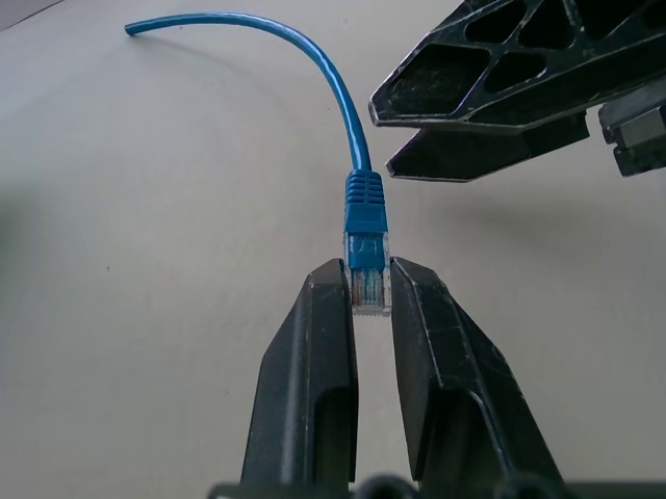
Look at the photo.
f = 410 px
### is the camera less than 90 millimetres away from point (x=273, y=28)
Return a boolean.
false

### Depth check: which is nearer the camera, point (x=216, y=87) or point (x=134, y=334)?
point (x=134, y=334)

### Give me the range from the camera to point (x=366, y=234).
roughly 100 millimetres

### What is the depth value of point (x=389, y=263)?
roughly 98 millimetres

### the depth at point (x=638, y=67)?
roughly 72 millimetres

